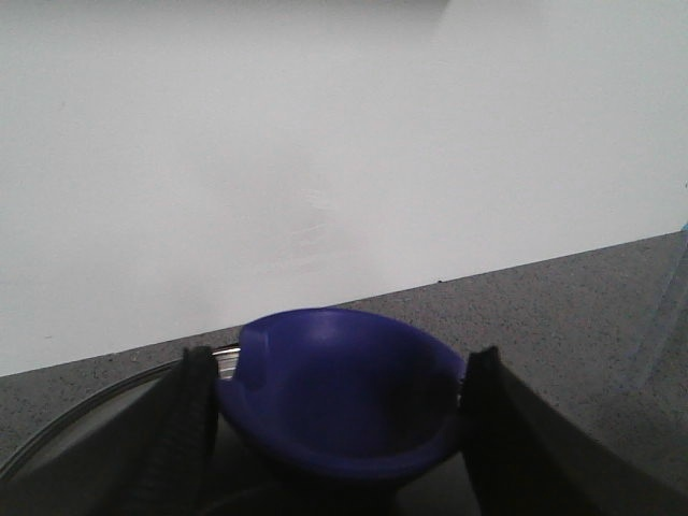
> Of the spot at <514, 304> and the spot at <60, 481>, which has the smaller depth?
Comparing the spot at <514, 304> with the spot at <60, 481>, the nearer to the camera is the spot at <60, 481>.
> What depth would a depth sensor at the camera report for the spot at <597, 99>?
Looking through the camera, the spot at <597, 99> is about 18.9 inches away.
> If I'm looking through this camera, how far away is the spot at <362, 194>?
The depth of the spot at <362, 194> is 16.5 inches.
